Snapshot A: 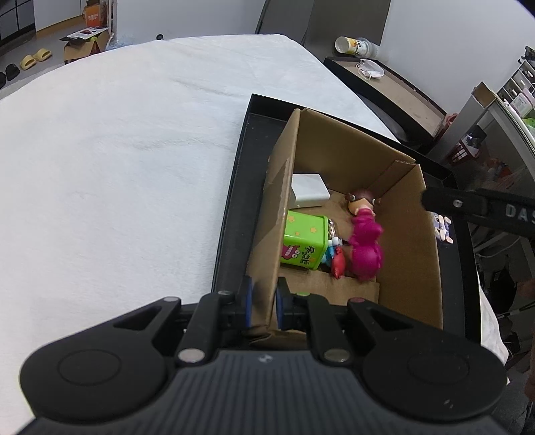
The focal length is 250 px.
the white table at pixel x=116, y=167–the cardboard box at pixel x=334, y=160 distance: 25 centimeters
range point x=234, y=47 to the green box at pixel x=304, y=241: 47 centimeters
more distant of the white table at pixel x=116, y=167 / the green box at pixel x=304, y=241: The white table
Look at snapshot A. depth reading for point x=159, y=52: 38 centimeters
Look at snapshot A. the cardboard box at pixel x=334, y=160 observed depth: 26 centimeters
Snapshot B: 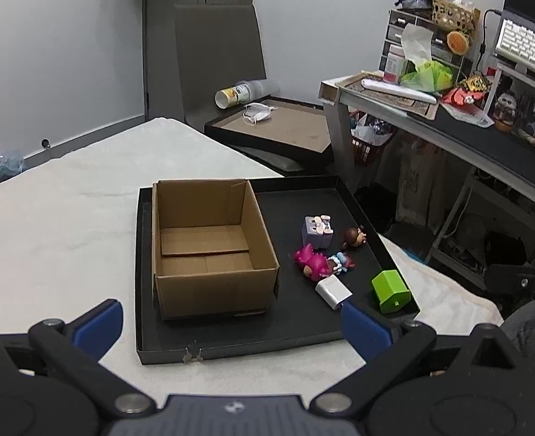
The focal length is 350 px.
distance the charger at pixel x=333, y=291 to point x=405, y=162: 56 centimeters
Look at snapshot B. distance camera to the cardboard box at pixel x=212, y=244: 55 centimeters
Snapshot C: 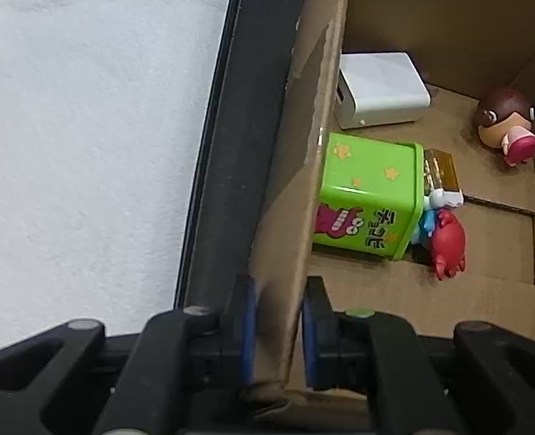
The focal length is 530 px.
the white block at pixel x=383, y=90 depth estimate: 25 centimeters
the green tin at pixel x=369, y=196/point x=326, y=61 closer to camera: Point x=326, y=61
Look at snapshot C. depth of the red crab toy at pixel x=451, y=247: 23 centimeters
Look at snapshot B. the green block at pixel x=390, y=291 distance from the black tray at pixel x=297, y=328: 15 centimeters
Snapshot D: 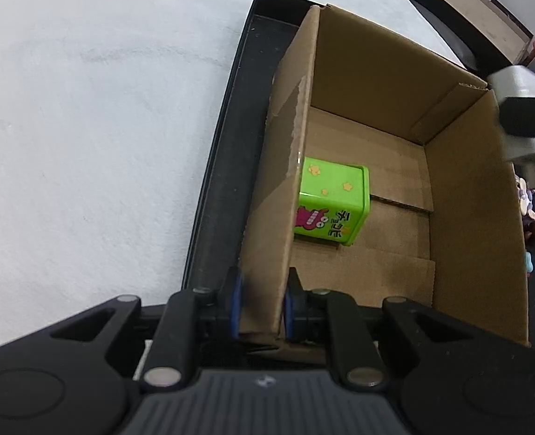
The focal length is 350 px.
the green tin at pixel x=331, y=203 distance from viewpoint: 19 centimeters
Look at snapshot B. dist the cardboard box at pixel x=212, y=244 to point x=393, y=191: 78 centimeters
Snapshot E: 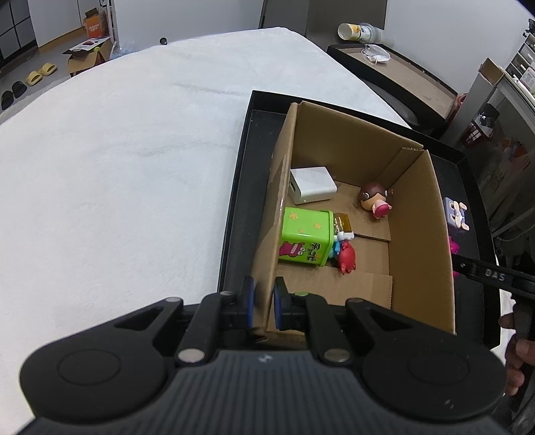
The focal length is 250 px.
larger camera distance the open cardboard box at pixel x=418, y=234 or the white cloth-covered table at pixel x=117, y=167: The white cloth-covered table
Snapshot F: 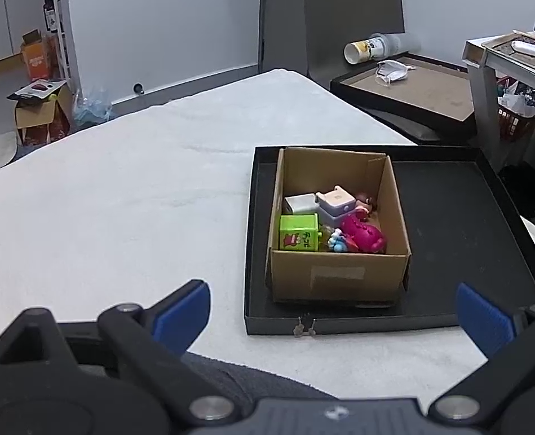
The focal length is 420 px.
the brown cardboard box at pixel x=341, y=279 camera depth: 45 centimeters
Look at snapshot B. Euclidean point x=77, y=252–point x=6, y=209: 24 centimeters
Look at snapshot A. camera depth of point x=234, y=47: 44 centimeters
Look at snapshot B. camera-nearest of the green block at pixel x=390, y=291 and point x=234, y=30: The green block at pixel x=390, y=291
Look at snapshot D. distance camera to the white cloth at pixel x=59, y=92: 22 centimeters
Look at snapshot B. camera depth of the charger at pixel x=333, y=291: 49 centimeters
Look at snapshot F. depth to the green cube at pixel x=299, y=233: 52 centimeters
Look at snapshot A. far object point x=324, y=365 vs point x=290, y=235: Point x=290, y=235
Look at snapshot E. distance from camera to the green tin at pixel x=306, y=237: 20 centimeters
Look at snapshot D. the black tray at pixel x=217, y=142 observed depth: 23 centimeters
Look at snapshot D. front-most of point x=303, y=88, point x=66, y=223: Point x=303, y=88
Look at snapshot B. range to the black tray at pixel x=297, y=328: 46 centimeters
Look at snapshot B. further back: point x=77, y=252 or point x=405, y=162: Point x=405, y=162
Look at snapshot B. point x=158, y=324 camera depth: 43 centimeters
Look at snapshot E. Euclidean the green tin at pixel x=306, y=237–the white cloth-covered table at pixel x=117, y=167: 24 centimeters
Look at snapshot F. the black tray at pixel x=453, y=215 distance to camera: 60 centimeters
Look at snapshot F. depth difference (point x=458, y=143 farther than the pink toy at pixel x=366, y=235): 30 centimeters
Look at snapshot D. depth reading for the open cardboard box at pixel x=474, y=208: 21 centimeters
